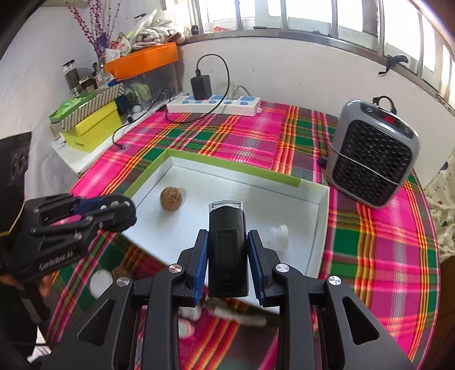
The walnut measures three centimetres across.
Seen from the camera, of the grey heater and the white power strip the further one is the white power strip.
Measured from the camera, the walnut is twenty-one centimetres away.
